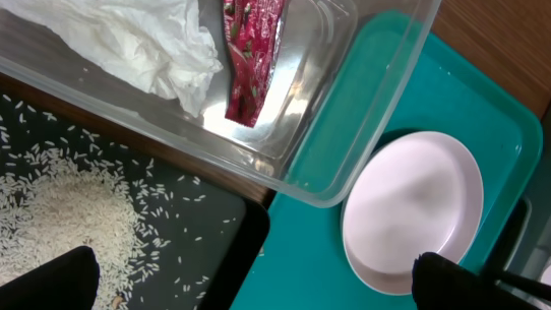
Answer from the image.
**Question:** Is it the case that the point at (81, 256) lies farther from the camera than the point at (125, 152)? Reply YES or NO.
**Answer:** NO

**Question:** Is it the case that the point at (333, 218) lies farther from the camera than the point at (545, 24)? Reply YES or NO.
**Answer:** NO

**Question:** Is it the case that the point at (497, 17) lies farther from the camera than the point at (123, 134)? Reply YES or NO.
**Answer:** YES

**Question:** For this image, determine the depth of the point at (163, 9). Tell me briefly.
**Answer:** Depth: 9.5 in.

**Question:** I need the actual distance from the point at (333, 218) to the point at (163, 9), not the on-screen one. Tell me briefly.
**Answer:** Roughly 10.2 in.

